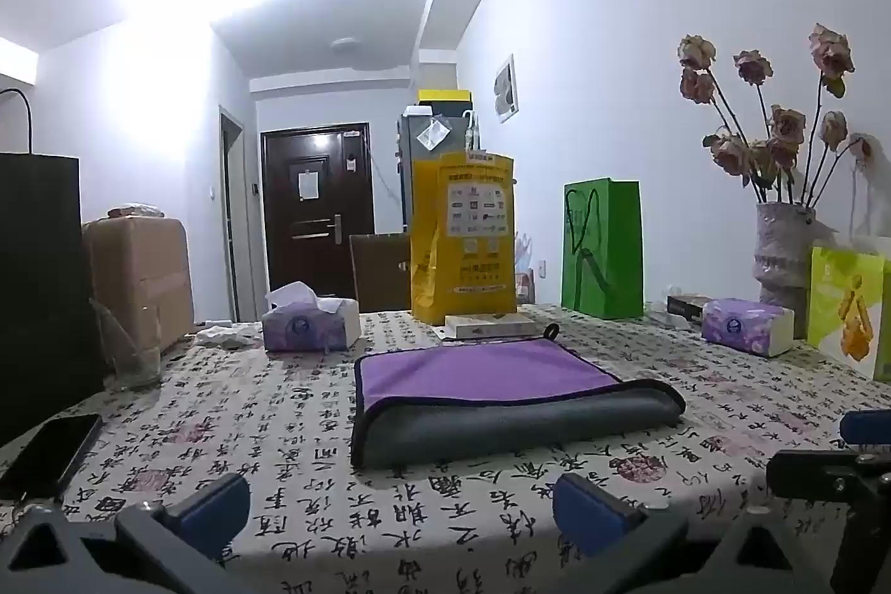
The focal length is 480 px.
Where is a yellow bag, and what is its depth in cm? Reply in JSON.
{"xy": [463, 196], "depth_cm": 77.8}
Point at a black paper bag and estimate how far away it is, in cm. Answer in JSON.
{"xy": [28, 319], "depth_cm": 42.2}
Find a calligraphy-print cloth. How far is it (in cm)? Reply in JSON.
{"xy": [453, 532], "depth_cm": 26.5}
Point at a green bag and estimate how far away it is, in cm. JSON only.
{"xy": [601, 279], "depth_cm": 84.3}
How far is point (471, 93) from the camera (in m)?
3.176
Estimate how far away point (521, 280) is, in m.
2.405
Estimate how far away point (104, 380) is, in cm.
60.2
